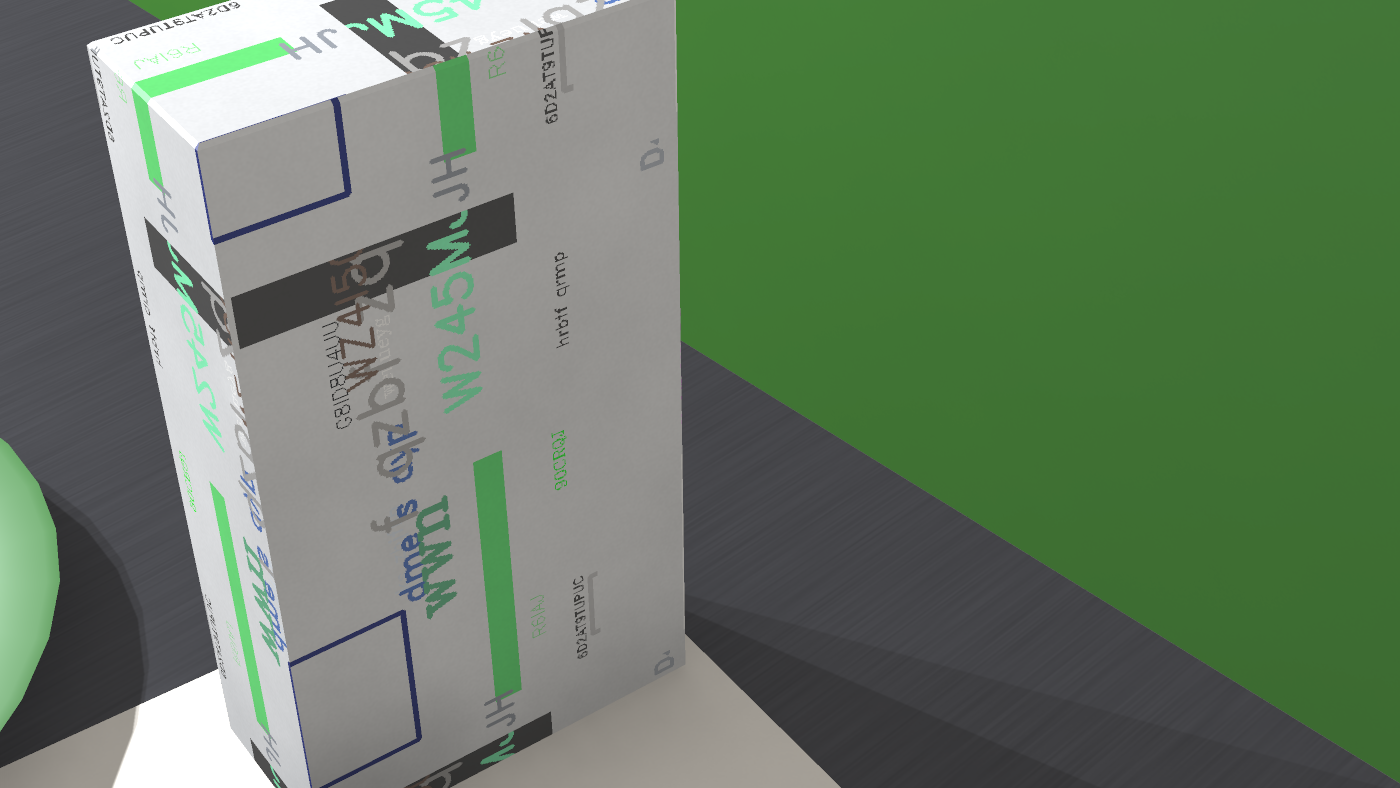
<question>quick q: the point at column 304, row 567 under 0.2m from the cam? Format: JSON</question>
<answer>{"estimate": false}</answer>
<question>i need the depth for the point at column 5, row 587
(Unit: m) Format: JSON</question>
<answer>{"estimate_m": 0.468}</answer>
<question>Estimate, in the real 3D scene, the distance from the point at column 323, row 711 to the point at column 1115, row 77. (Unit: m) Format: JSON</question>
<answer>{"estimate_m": 0.281}</answer>
